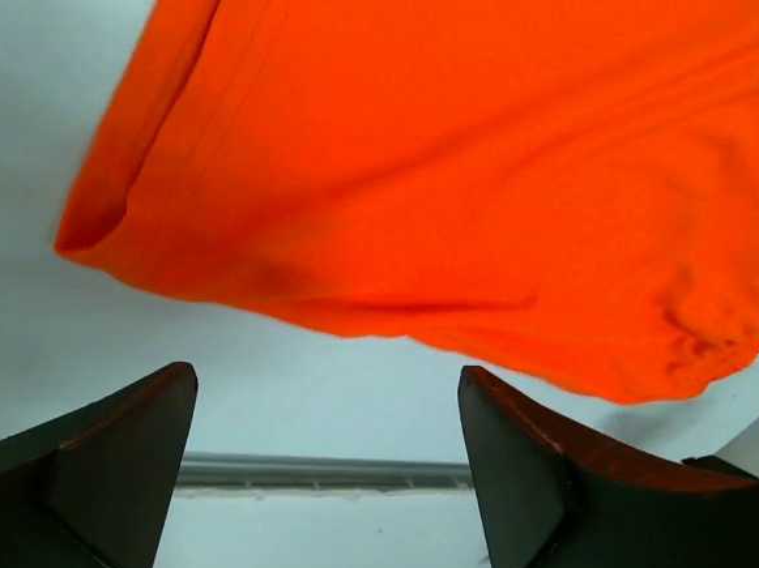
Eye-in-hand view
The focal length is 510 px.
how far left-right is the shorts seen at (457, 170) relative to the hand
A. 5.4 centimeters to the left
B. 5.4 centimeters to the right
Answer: B.
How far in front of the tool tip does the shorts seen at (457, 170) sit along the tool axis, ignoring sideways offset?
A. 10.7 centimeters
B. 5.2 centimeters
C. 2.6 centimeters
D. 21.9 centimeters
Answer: A.
